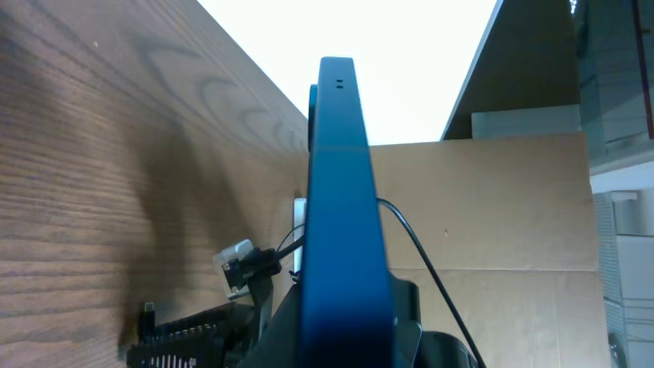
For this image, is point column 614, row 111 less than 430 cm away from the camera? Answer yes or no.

yes

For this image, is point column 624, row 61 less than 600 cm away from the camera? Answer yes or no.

yes

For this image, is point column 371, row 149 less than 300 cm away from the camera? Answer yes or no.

yes

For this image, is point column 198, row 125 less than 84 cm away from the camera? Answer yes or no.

yes

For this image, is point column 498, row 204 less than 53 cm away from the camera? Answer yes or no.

no

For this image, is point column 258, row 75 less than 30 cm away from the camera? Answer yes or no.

no

